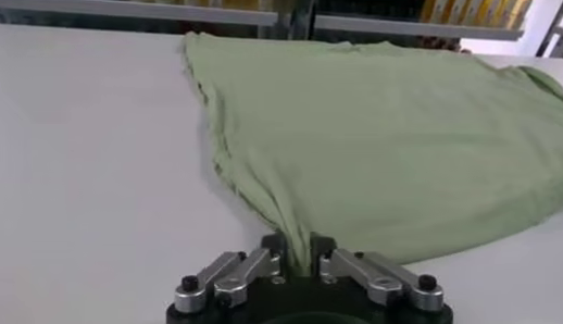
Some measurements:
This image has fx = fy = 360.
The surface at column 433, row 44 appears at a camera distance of 1.466 m.
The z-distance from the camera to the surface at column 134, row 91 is 0.346 m.
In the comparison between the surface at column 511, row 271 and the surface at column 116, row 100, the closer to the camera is the surface at column 511, row 271.
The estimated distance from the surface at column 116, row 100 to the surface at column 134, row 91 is 0.024 m.
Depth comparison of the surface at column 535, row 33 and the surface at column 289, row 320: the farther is the surface at column 535, row 33.
